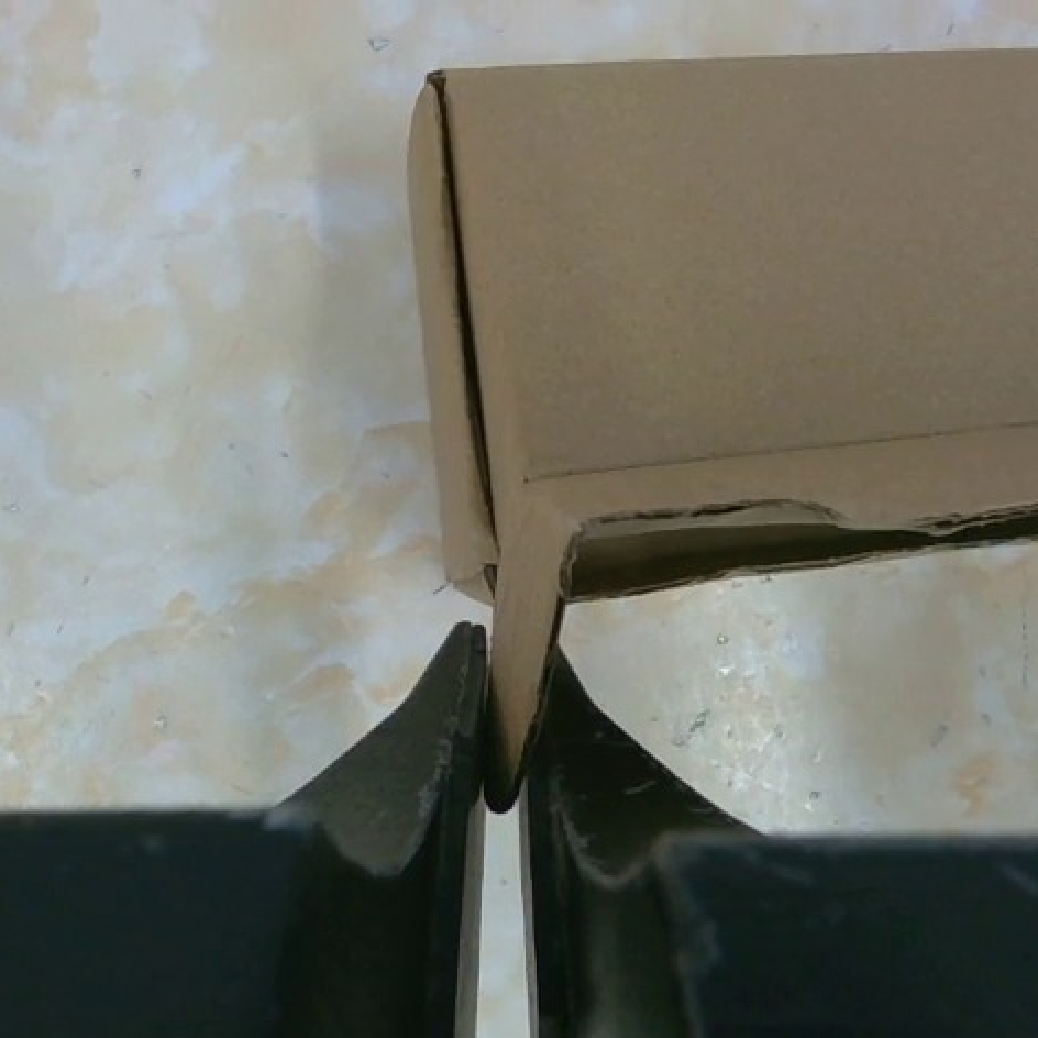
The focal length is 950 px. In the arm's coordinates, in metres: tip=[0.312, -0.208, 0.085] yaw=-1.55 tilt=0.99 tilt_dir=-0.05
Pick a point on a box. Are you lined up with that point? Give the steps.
Box: at (871, 306)
Spot straight below the gripper: (467, 648)
Gap right in the image ≈ 0.055 m
Gap up in the image ≈ 0.053 m
Image right, in the arm's axes = (cos(yaw), sin(yaw)) = (cos(-1.55), sin(-1.55)) = (0.021, -1.000)
Image up, in the arm's axes = (-sin(yaw), cos(yaw)) = (1.000, 0.021)
Move = gap right × image right + gap up × image up = 0.055 × (0.021, -1.000) + 0.053 × (1.000, 0.021) = (0.054, -0.054) m
Goal = tip + move = (0.312, -0.208) + (0.054, -0.054) = (0.366, -0.262) m
Distance to move = √(0.054² + (-0.054)²) = 0.076 m
Lined up (within 0.02 m)? 0.076 ≥ 0.02, so no
